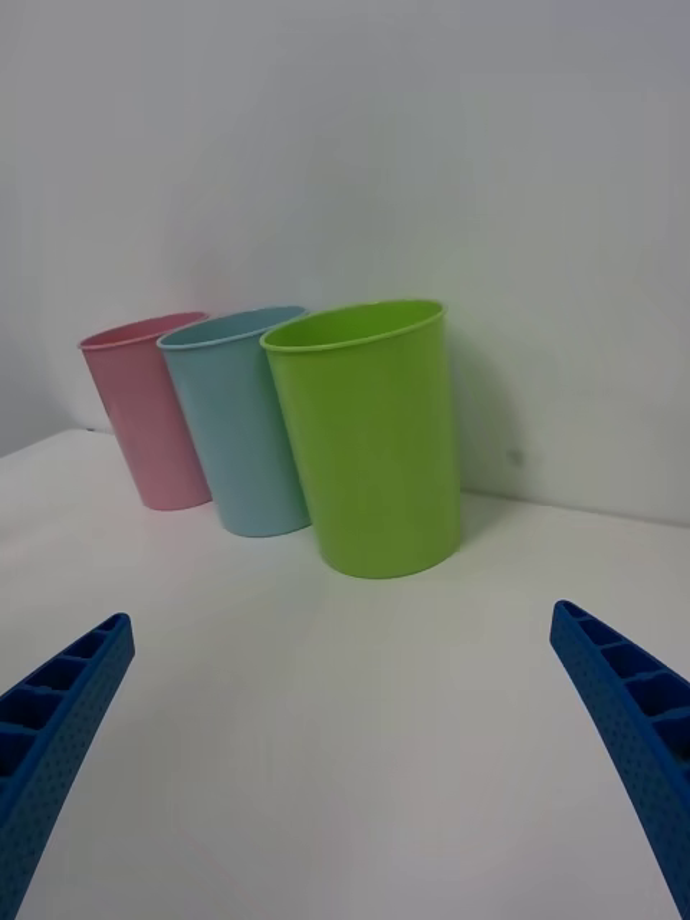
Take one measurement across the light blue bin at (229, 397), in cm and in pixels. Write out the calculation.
True span ≈ 25.6 cm
Opposite edges: (231, 316), (235, 533)
Apparent span = sqrt((235 - 231)^2 + (533 - 316)^2) = 217 px
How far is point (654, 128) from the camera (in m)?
0.397
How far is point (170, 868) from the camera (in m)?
0.312
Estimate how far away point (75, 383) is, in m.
1.101
